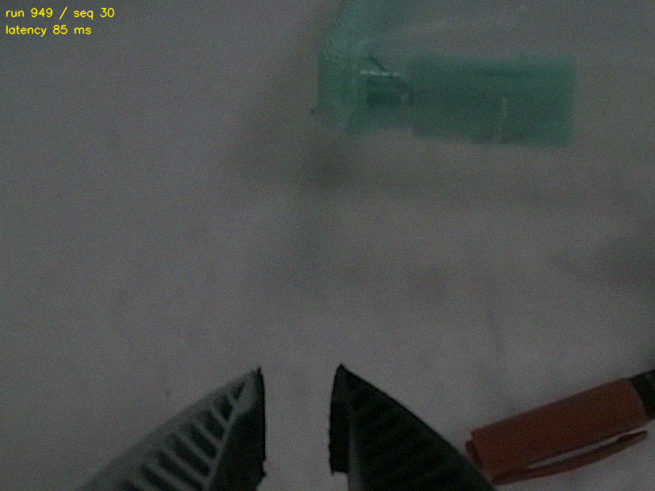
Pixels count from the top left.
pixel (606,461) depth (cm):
16.1
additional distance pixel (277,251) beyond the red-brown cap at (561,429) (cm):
4.7
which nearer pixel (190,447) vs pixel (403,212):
pixel (190,447)
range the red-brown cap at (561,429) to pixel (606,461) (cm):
1.7
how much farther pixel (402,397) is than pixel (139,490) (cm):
8.2
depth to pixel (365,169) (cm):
20.9
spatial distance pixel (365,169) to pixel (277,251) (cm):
3.8
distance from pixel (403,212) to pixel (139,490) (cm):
12.5
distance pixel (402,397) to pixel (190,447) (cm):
8.3
